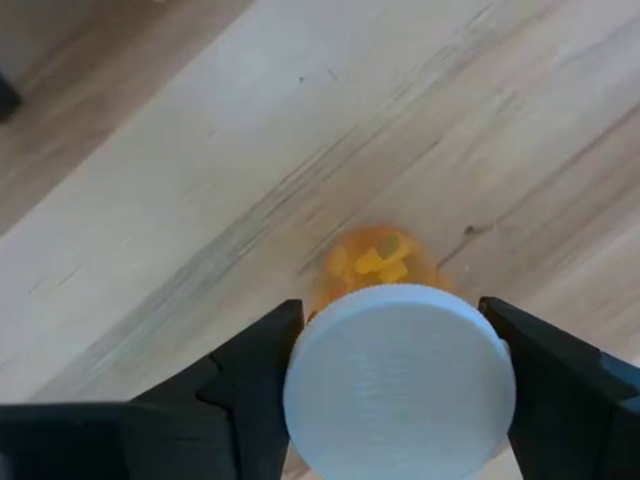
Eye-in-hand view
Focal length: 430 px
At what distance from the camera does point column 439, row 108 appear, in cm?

About 13.0 centimeters.

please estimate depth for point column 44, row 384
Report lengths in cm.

Approximately 15.1 centimeters.

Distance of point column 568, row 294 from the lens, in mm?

Point column 568, row 294 sits about 143 millimeters away.

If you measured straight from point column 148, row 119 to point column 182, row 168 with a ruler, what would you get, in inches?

My estimate is 0.7 inches.

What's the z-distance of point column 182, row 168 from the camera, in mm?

It's 135 millimeters away.

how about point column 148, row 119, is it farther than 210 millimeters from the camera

no

